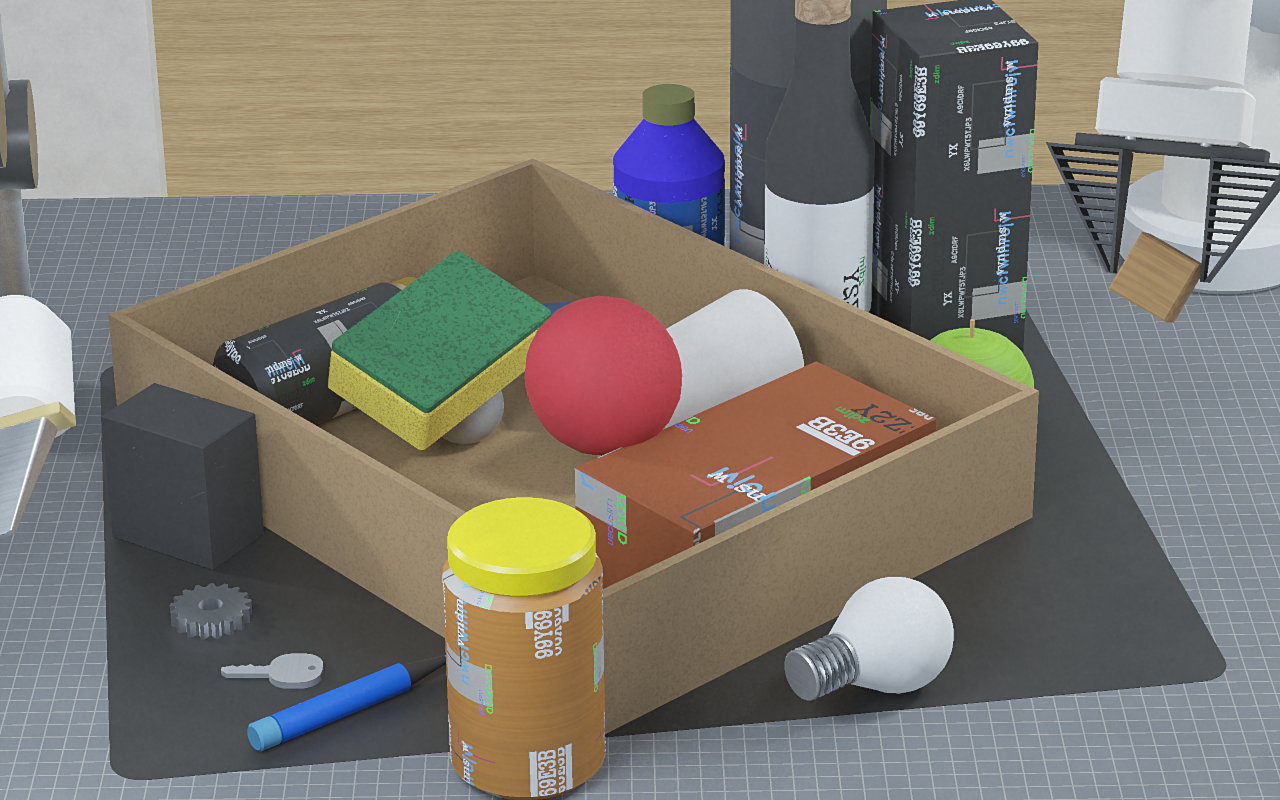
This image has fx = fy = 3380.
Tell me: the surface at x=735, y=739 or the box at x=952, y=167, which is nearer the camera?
surface at x=735, y=739
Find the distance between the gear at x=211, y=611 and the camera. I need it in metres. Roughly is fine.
1.7
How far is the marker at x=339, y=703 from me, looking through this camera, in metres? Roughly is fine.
1.6
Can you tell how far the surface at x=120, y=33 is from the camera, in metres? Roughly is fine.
3.0
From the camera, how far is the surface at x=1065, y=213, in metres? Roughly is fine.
2.1
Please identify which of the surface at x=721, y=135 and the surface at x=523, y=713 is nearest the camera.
surface at x=523, y=713
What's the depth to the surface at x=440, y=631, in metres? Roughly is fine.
1.7
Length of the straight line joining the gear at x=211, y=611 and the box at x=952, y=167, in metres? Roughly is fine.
0.5
